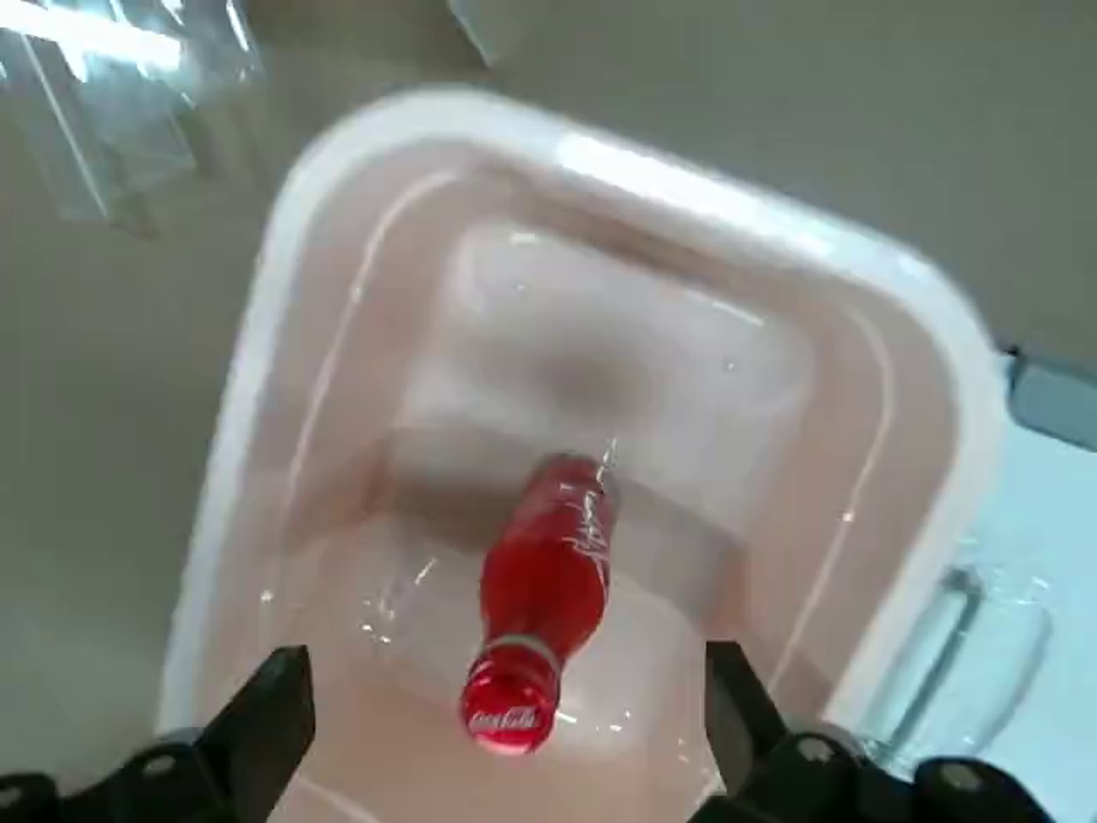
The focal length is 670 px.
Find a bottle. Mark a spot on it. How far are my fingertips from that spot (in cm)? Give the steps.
Where the fingertips would meet: at (514, 647), depth ≈ 15.6 cm
Bottle: at (545, 570), depth ≈ 24.4 cm
Forward = object depth - fingertip depth = 24.4 - 15.6 = 8.8 cm
Right of the fingertips ≈ 0.7 cm
Down from the fingertips ≈ 0.3 cm
Distance = √(forward² + right² + down²) = √(8.8² + 0.7² + 0.3²) = 8.8 cm
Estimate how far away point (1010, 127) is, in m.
0.298
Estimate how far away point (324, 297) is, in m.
0.239
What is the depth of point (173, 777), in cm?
9.3
